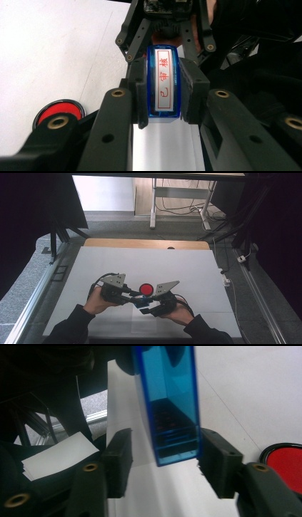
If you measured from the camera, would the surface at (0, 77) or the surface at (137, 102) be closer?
surface at (137, 102)
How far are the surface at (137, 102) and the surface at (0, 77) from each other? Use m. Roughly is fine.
0.30
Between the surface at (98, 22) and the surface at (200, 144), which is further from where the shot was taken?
surface at (98, 22)
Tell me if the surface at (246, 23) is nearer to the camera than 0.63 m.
yes
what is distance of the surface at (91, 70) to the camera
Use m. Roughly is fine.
0.30
